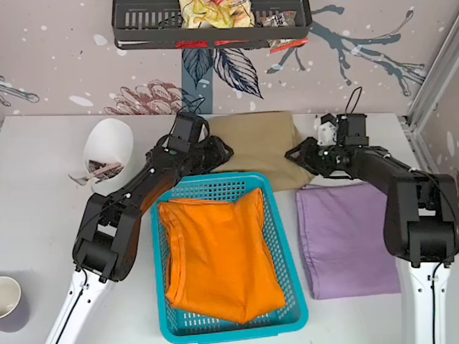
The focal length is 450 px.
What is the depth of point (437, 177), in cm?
69.1
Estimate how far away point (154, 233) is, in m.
0.896
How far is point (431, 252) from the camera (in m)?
0.665
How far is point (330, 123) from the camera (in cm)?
106.9
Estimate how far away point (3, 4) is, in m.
1.021
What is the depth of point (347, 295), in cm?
89.0
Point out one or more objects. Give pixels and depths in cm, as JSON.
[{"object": "small red snack packet", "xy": [298, 42], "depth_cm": 92.1}]
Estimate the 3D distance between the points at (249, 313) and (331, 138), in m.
0.458
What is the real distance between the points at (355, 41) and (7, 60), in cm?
88.4
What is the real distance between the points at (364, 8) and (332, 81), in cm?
22.4
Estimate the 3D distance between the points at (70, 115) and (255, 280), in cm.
69.6
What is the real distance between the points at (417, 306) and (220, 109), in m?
0.734
